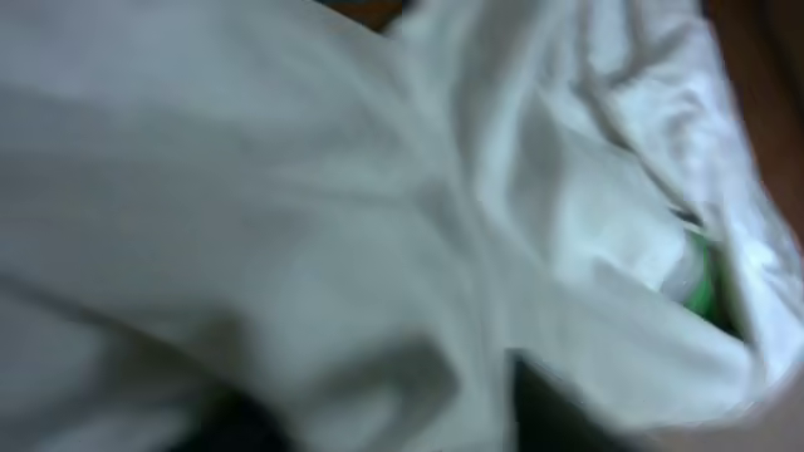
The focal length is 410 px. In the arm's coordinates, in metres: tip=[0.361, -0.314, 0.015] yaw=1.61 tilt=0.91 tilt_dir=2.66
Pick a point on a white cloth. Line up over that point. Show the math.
White cloth: pixel (328, 207)
Going straight down, the gripper lands at: (358, 367)
Gap right in the picture ≈ -0.012 m
Gap up in the picture ≈ 0.045 m
Picture right, in the arm's axes = (cos(yaw), sin(yaw)) = (cos(1.61), sin(1.61)) = (-0.039, 0.999)
Picture up, in the arm's axes = (-sin(yaw), cos(yaw)) = (-0.999, -0.039)
Move = gap right · picture right + gap up · picture up = -0.012 · (-0.039, 0.999) + 0.045 · (-0.999, -0.039) = (-0.044, -0.014) m
Goal = tip + move = (0.361, -0.314) + (-0.044, -0.014) = (0.317, -0.328) m
Distance to move = √((-0.044)² + (-0.014)²) = 0.046 m
Lined up already (within 0.02 m)? 0.046 ≥ 0.02, so no
